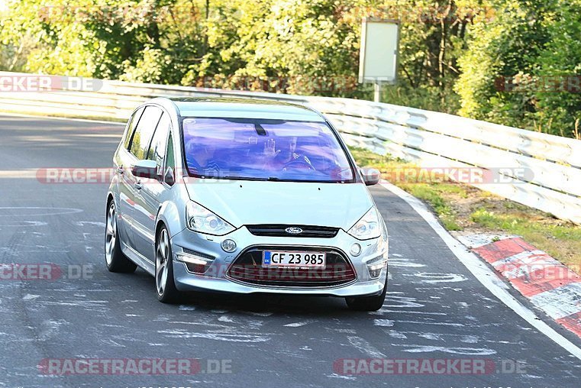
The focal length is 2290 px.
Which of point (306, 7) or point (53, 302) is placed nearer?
point (53, 302)

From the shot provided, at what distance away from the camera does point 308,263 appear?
16562 mm

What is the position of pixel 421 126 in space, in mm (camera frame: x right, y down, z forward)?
(2245, -1155, 39155)

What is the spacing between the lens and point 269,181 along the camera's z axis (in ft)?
58.3

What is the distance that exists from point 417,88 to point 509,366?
52.4 meters

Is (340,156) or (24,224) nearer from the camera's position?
(340,156)

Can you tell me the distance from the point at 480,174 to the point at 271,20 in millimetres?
37658

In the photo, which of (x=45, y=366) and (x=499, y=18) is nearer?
(x=45, y=366)

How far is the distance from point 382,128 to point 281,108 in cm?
2384

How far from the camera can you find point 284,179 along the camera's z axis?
17922 mm

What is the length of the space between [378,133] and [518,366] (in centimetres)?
2992

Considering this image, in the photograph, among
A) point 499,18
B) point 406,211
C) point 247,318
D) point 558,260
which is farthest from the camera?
point 499,18

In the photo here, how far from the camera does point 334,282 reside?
16.8 m

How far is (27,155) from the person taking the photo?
4185 cm

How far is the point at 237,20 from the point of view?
249 feet

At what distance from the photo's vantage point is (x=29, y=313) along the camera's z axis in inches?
642

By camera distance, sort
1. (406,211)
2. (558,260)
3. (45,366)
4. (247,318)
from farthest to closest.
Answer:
(406,211) > (558,260) > (247,318) > (45,366)

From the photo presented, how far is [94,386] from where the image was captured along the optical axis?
1245 cm

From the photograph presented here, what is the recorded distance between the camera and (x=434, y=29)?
6631 centimetres

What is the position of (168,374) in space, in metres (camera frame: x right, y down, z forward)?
(-0.70, 1.03, 13.09)

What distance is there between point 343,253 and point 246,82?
5680 centimetres

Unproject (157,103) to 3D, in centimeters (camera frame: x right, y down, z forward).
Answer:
(-120, -82, 2066)

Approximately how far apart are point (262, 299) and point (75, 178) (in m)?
17.1
